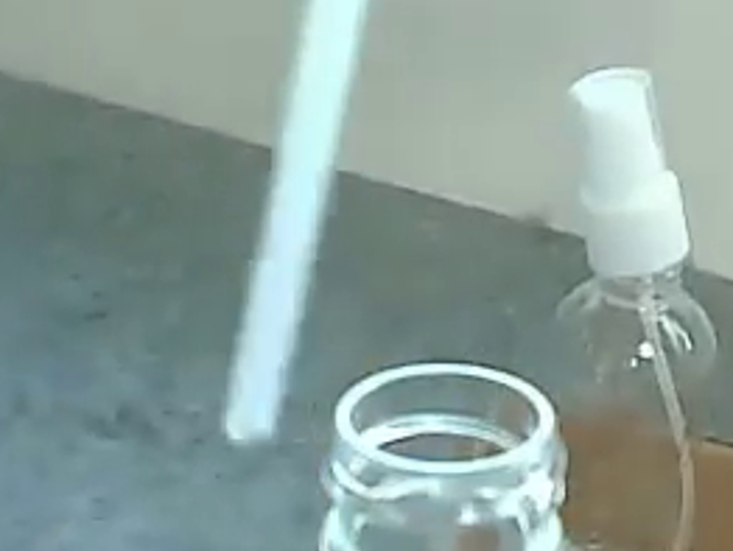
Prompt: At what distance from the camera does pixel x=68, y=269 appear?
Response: 19.7 in.

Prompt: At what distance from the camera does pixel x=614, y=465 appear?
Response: 13.3 in.

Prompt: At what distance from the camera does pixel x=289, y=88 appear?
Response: 23.0 in.

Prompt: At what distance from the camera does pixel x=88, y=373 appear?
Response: 17.2 in.

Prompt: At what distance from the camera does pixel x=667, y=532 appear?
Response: 13.3 in.

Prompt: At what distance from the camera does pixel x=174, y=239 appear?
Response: 20.6 in.

